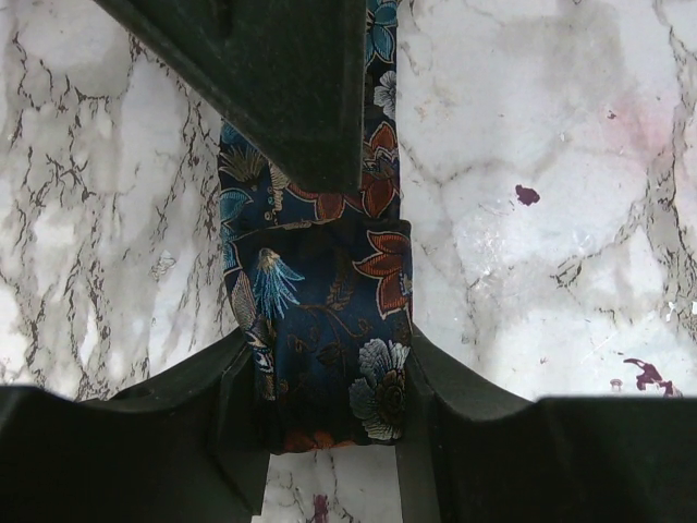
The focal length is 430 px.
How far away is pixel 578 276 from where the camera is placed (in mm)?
159

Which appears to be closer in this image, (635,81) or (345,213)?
(345,213)

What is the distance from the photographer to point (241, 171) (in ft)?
0.518

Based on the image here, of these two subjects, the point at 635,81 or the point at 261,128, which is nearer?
the point at 261,128

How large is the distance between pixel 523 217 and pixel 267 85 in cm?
12.1

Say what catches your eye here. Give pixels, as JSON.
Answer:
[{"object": "dark navy floral tie", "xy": [317, 295]}]

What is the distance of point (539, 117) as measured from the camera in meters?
0.170

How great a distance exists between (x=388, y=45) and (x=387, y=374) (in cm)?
13.5

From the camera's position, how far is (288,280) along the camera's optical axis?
0.349 ft

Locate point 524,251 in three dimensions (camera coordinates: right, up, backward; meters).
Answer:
(0.065, 0.006, -0.161)

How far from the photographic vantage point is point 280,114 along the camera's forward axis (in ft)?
0.253

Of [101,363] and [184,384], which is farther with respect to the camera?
[101,363]

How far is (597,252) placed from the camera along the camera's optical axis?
16.1 centimetres

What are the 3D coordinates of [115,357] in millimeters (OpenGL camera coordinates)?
(-86, -33, -155)

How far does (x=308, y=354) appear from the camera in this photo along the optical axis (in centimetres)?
9.8

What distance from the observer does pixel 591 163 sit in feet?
0.546

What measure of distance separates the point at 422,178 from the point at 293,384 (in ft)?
0.356

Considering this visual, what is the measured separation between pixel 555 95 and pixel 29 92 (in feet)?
0.702
